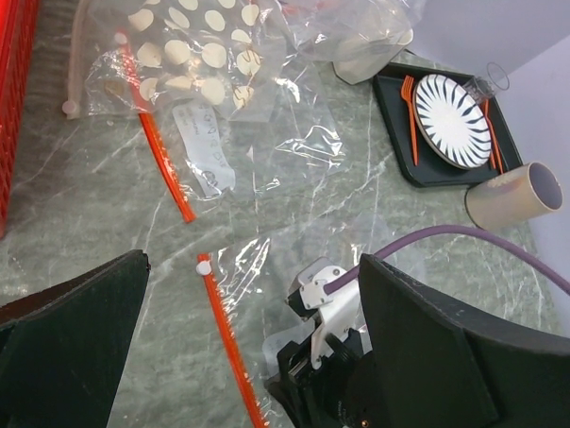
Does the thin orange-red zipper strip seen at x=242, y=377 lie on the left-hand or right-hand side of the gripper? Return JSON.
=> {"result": "left"}
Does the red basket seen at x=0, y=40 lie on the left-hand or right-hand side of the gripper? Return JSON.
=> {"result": "left"}
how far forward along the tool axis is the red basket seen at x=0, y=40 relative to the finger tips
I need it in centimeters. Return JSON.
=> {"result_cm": 8.9}
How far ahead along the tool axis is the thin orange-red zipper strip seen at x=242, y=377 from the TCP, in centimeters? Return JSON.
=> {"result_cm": 3.9}
